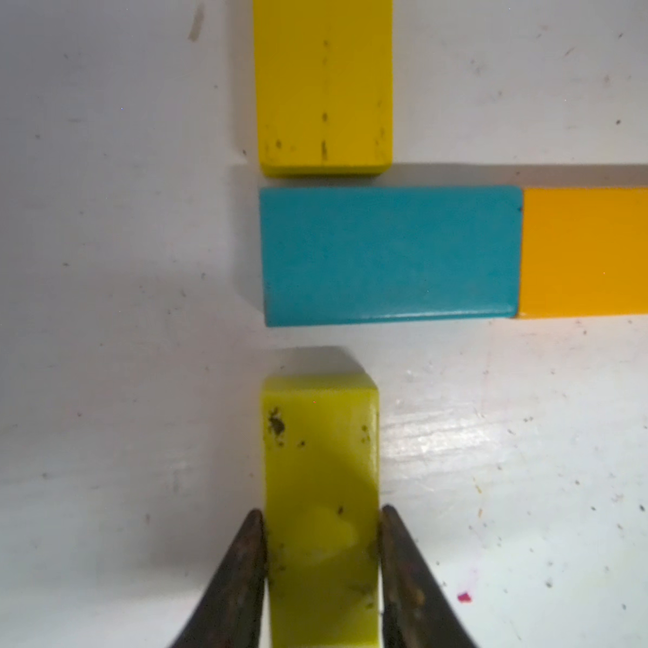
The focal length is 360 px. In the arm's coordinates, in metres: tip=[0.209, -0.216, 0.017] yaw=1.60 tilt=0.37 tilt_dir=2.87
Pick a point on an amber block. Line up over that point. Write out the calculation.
Amber block: at (634, 251)
Spot straight below the gripper: (318, 522)
Offset right in the image ≈ 0.075 m
Offset up in the image ≈ 0.065 m
Image right, in the arm's axes = (cos(yaw), sin(yaw)) = (cos(1.60), sin(1.60)) = (-0.029, 1.000)
Image up, in the arm's axes = (-sin(yaw), cos(yaw)) = (-1.000, -0.029)
Move = offset right × image right + offset up × image up = 0.075 × (-0.029, 1.000) + 0.065 × (-1.000, -0.029) = (-0.067, 0.073) m
Goal = tip + move = (0.209, -0.216) + (-0.067, 0.073) = (0.142, -0.143) m
Distance to move = √((-0.067)² + 0.073²) = 0.099 m
Lined up before the move (within 0.02 m)? 0.099 ≥ 0.02, so no
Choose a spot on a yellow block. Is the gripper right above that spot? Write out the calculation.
Yellow block: at (322, 83)
Spot straight below the gripper: (318, 522)
Offset right in the image ≈ 0.001 m
Offset up in the image ≈ 0.098 m
Image right, in the arm's axes = (cos(yaw), sin(yaw)) = (cos(1.60), sin(1.60)) = (-0.029, 1.000)
Image up, in the arm's axes = (-sin(yaw), cos(yaw)) = (-1.000, -0.029)
Move = offset right × image right + offset up × image up = 0.001 × (-0.029, 1.000) + 0.098 × (-1.000, -0.029) = (-0.098, -0.002) m
Goal = tip + move = (0.209, -0.216) + (-0.098, -0.002) = (0.111, -0.218) m
Distance to move = √((-0.098)² + (-0.002)²) = 0.098 m
Lined up (within 0.02 m)? 0.098 ≥ 0.02, so no
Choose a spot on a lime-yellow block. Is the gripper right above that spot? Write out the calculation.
Lime-yellow block: at (320, 437)
Spot straight below the gripper: (318, 522)
Offset right in the image ≈ 0.000 m
Offset up in the image ≈ 0.026 m
Image right, in the arm's axes = (cos(yaw), sin(yaw)) = (cos(1.60), sin(1.60)) = (-0.029, 1.000)
Image up, in the arm's axes = (-sin(yaw), cos(yaw)) = (-1.000, -0.029)
Move = offset right × image right + offset up × image up = 0.000 × (-0.029, 1.000) + 0.026 × (-1.000, -0.029) = (-0.026, -0.001) m
Goal = tip + move = (0.209, -0.216) + (-0.026, -0.001) = (0.183, -0.217) m
Distance to move = √((-0.026)² + (-0.001)²) = 0.026 m
Lined up (within 0.02 m)? 0.026 ≥ 0.02, so no
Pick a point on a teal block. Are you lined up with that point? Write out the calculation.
Teal block: at (388, 254)
Spot straight below the gripper: (318, 522)
Offset right in the image ≈ 0.016 m
Offset up in the image ≈ 0.065 m
Image right, in the arm's axes = (cos(yaw), sin(yaw)) = (cos(1.60), sin(1.60)) = (-0.029, 1.000)
Image up, in the arm's axes = (-sin(yaw), cos(yaw)) = (-1.000, -0.029)
Move = offset right × image right + offset up × image up = 0.016 × (-0.029, 1.000) + 0.065 × (-1.000, -0.029) = (-0.065, 0.014) m
Goal = tip + move = (0.209, -0.216) + (-0.065, 0.014) = (0.144, -0.202) m
Distance to move = √((-0.065)² + 0.014²) = 0.066 m
Lined up (within 0.02 m)? 0.066 ≥ 0.02, so no
